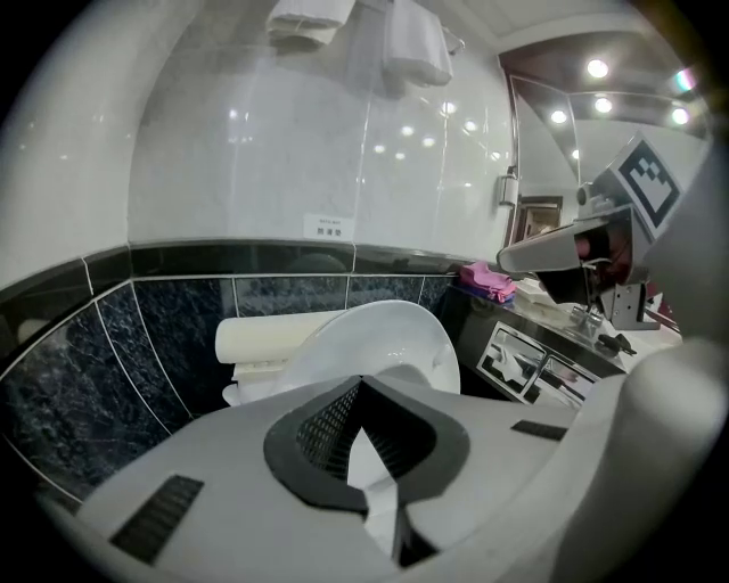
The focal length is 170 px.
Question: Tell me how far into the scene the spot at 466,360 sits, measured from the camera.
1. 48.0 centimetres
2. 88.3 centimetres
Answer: 1

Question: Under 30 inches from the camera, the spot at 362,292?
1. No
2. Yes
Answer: 2

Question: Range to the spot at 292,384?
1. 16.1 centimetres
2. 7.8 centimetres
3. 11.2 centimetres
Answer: 1

